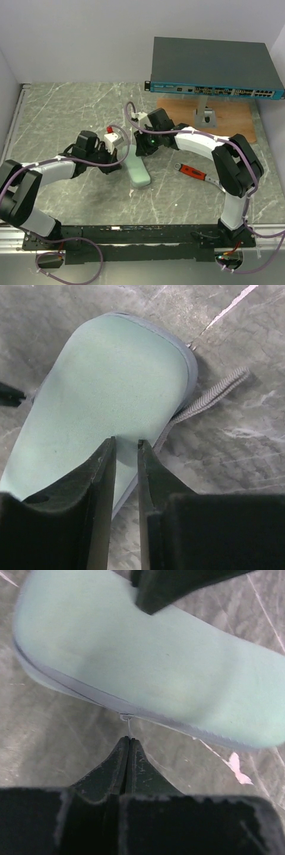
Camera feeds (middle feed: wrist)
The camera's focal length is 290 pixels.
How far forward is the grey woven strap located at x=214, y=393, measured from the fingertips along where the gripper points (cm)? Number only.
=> 3.7
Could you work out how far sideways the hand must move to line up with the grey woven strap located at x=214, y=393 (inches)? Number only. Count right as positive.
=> 2.0
